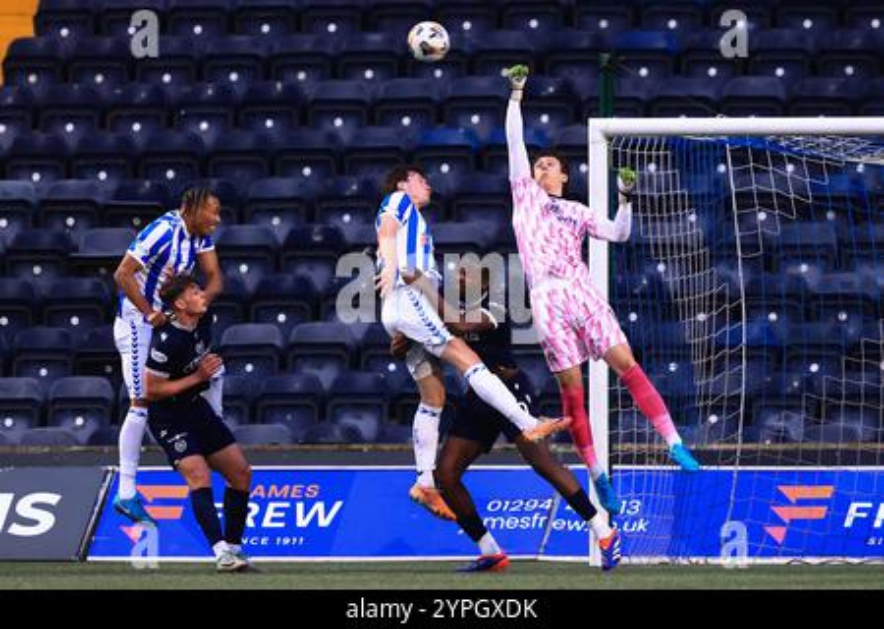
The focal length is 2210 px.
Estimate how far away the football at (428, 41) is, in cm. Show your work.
Opposite edges: (406, 41), (450, 41)
Actual size ≈ 31.1 cm
Size in pixels = 450 - 406 = 44 px
Depth = focal length × actual size / size in pixels = 2210 × 31.1 / 44 = 1562.1 cm
